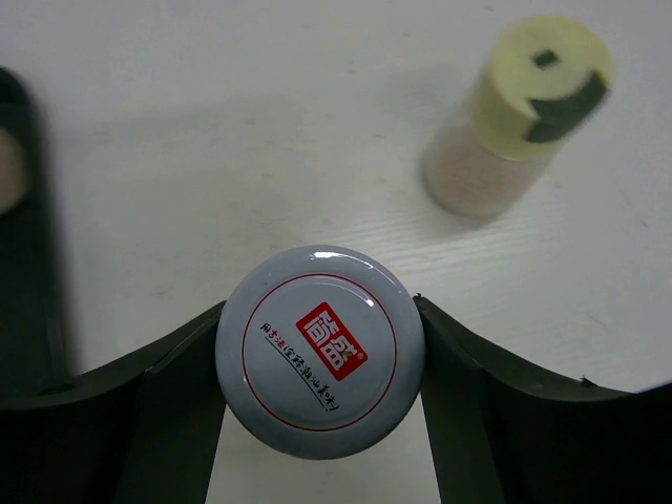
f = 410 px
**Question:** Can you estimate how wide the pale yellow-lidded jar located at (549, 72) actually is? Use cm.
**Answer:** about 4.5 cm

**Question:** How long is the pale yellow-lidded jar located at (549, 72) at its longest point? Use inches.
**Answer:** about 4.4 in

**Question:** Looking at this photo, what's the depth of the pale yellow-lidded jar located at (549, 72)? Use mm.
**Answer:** about 155 mm

